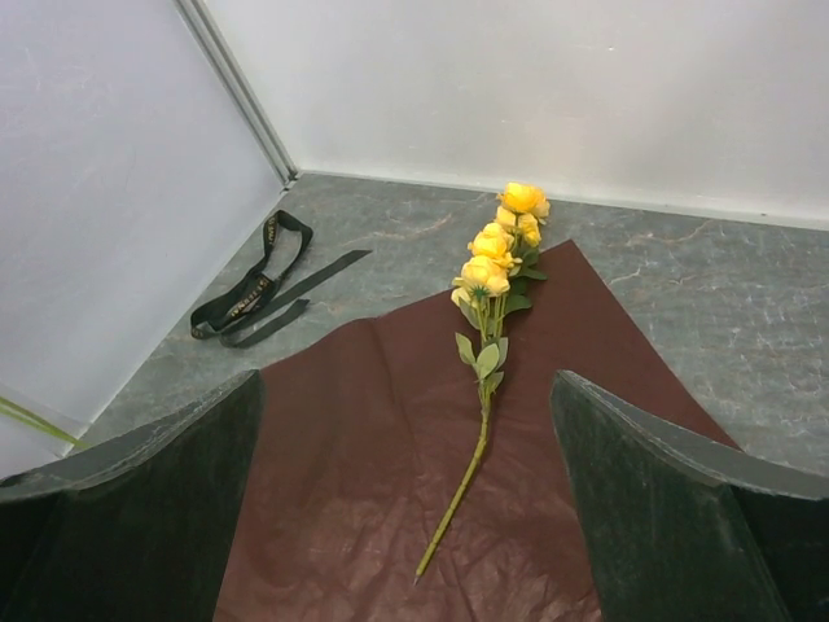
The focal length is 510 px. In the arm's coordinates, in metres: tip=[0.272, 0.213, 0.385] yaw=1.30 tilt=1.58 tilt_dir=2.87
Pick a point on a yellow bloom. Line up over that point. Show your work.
Yellow bloom: pixel (482, 275)
Where the gripper would land: (540, 616)
Offset right in the picture ≈ -0.002 m
Offset up in the picture ≈ 0.320 m
Picture right, in the arm's axes = (cos(yaw), sin(yaw)) = (cos(1.30), sin(1.30)) = (0.267, 0.964)
Picture up, in the arm's axes = (-sin(yaw), cos(yaw)) = (-0.964, 0.267)
Move = offset right · picture right + offset up · picture up = -0.002 · (0.267, 0.964) + 0.320 · (-0.964, 0.267) = (-0.309, 0.084) m
Goal = tip + move = (0.272, 0.213) + (-0.309, 0.084) = (-0.037, 0.297) m
Distance to move = √((-0.309)² + 0.084²) = 0.320 m
Already lined up (within 0.02 m)? 0.320 ≥ 0.02, so no
